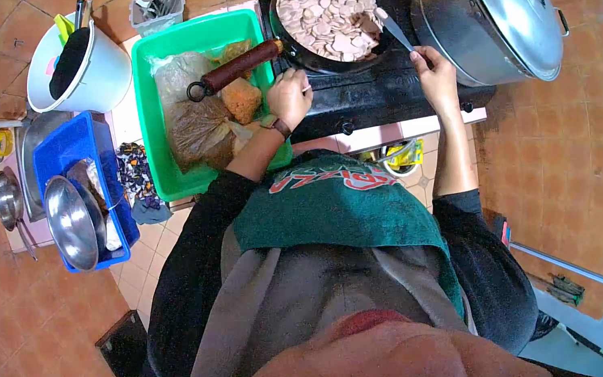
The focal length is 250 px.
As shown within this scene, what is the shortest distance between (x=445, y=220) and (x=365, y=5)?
457mm

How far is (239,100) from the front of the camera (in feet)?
1.771

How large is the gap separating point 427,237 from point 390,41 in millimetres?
479

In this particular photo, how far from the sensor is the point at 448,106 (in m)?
0.323

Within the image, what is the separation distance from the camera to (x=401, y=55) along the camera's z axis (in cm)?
49.6

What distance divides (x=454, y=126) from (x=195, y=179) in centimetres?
52.0

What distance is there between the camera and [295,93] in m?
0.421

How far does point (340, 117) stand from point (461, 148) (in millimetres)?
284

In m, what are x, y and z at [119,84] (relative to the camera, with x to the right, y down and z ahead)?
(-0.506, -0.275, 0.501)

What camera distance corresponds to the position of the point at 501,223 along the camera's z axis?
4.898 feet

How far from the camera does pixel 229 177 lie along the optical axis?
386 millimetres

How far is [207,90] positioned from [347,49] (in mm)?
294

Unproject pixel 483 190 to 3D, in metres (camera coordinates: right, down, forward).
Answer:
(1.576, 0.040, 1.731)

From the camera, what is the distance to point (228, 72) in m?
0.295

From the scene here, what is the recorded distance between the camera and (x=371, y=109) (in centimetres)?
54.2

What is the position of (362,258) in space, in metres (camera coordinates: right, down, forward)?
(0.052, 0.060, 0.201)

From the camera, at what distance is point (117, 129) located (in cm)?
54.3

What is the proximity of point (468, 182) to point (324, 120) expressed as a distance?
0.329 metres
